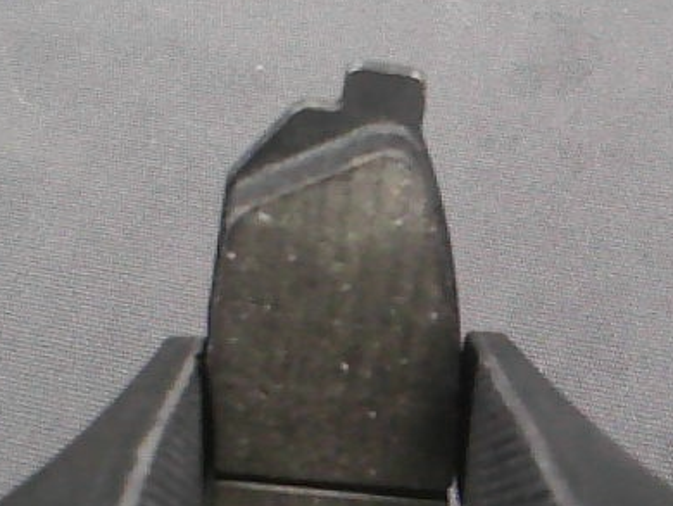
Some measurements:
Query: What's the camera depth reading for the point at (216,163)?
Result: The z-distance from the camera to the point at (216,163) is 18.3 inches.
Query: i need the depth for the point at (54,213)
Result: In this image, the depth of the point at (54,213) is roughly 18.1 inches.
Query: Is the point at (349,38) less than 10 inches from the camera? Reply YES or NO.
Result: NO
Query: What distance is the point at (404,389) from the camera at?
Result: The range from the camera to the point at (404,389) is 4.6 inches.
